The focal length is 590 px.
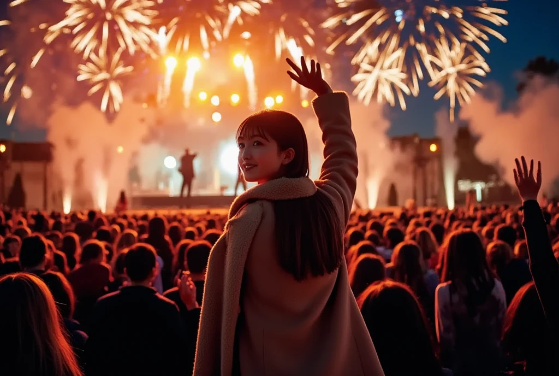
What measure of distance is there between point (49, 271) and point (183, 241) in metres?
2.26

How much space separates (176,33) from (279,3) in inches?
171

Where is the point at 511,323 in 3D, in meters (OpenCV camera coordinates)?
(1.11, 0.65, 2.81)

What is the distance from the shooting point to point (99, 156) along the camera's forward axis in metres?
29.6

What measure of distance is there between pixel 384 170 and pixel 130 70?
13.5 meters

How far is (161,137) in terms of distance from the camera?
35156mm

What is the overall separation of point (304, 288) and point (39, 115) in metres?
27.9

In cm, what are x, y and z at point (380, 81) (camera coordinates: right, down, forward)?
(435, -461, 2538)

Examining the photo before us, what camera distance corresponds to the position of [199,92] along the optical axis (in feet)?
93.8

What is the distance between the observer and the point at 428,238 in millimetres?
6234

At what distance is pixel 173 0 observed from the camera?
72.3 ft

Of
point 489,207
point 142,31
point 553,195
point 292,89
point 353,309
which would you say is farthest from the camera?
point 292,89

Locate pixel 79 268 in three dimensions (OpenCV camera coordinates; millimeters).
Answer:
(-1738, 695, 5102)

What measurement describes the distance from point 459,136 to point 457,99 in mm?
1994

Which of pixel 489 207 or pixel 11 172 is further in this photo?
pixel 11 172

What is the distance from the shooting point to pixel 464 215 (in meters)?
12.5

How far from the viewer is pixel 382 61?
2512 centimetres

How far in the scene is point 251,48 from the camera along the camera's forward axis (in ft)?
84.2

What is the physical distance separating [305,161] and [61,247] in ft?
17.2

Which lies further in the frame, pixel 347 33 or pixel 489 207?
pixel 347 33

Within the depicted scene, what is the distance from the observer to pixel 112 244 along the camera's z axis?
7910 millimetres

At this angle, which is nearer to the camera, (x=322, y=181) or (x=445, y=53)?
(x=322, y=181)

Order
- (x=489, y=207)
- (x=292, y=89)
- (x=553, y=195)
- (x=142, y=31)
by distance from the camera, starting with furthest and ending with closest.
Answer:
(x=292, y=89)
(x=553, y=195)
(x=142, y=31)
(x=489, y=207)
